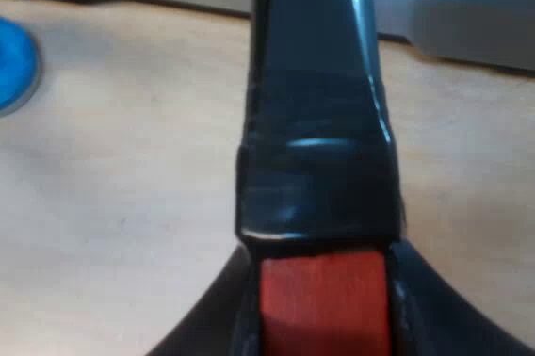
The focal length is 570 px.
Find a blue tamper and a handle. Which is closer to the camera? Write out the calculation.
Blue tamper: at (14, 64), depth: about 26.9 cm
Handle: at (316, 92), depth: about 9.5 cm
Compare the depths: 9.5 < 26.9
Closer: handle
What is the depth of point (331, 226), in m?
0.09
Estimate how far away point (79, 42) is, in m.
0.29
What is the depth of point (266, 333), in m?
0.09
